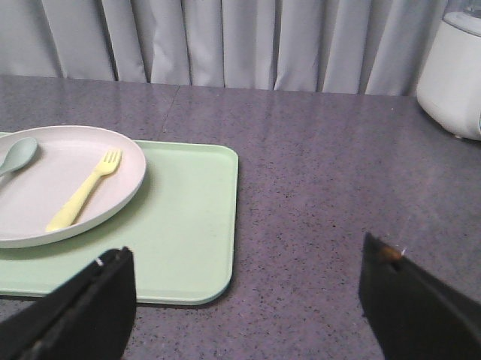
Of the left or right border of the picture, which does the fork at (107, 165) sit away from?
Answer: Right
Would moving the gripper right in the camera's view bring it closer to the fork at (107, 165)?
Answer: No
